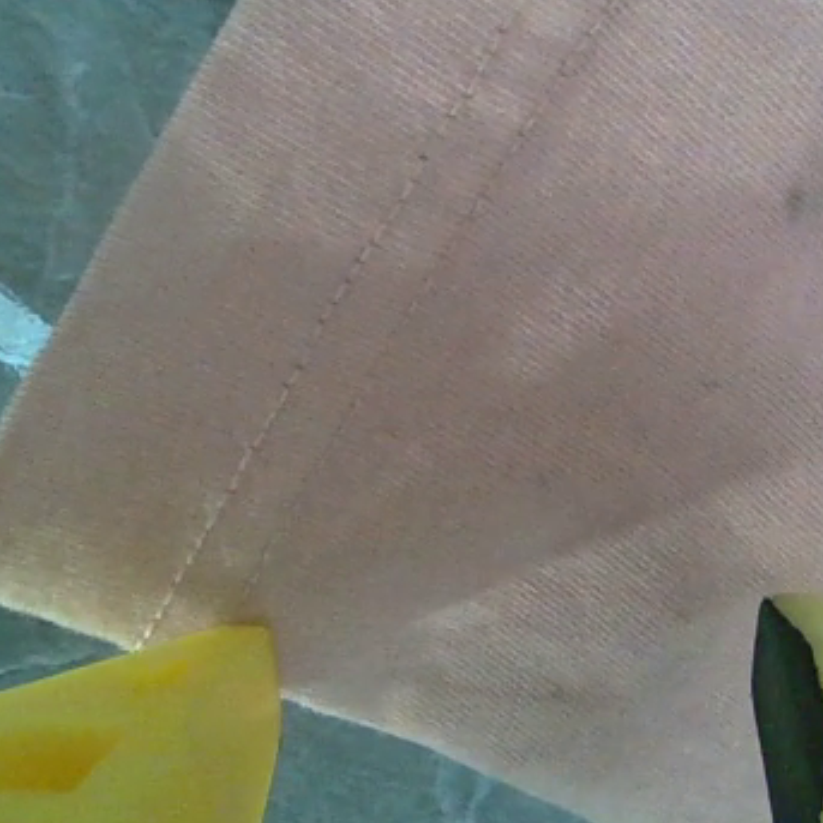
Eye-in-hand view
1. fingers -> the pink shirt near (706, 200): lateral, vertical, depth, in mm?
right 20 mm, then up 39 mm, then forward 23 mm
